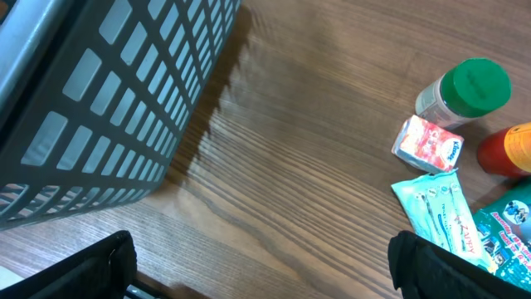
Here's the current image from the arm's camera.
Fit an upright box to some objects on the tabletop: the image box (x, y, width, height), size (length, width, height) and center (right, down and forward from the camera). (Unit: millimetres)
1. green lid bottle: [416, 58, 96, 71]; [67, 62, 88]; [241, -62, 341] mm

